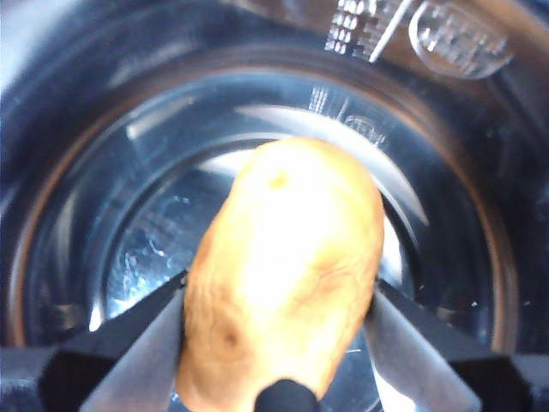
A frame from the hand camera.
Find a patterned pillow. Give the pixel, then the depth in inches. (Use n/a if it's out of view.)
n/a
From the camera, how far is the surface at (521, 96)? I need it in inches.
3.9 inches.
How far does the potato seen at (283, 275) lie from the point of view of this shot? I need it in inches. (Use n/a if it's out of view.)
3.7 inches.
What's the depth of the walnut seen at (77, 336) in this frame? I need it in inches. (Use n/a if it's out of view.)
n/a
